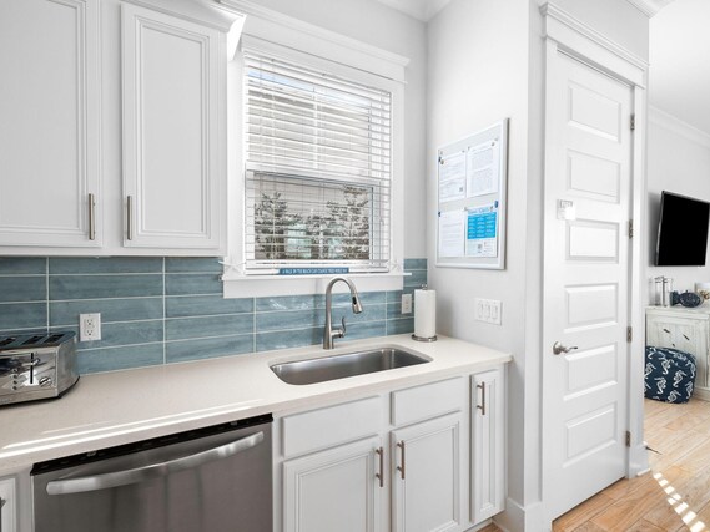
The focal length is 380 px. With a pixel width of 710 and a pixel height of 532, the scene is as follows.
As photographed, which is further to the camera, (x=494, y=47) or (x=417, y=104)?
(x=417, y=104)

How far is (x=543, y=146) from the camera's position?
73.6 inches

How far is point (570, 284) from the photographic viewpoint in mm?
2005

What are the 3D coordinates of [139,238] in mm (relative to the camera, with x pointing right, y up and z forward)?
(-764, 97, 1340)

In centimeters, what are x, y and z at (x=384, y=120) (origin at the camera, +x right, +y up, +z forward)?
(18, 87, 228)

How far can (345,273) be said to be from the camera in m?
2.15

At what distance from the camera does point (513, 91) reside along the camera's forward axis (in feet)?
6.12

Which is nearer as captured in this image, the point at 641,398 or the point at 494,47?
the point at 494,47

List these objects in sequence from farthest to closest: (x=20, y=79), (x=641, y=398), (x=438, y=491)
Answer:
(x=641, y=398), (x=438, y=491), (x=20, y=79)

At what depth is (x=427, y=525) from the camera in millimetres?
1639

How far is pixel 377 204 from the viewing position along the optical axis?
230 centimetres

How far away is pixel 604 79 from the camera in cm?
216

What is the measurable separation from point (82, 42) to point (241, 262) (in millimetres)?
998

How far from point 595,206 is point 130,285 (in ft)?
7.76

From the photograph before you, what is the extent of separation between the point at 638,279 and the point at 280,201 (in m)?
2.15

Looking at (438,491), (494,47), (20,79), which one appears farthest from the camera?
(494,47)

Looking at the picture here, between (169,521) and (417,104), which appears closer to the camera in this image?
(169,521)

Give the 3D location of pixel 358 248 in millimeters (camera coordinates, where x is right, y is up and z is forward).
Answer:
(21, 102, 2247)

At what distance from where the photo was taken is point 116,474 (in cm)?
103

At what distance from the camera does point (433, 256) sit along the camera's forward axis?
2374 millimetres

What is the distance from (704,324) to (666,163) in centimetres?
185

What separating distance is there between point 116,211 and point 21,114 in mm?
377

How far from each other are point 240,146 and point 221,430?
1296 millimetres
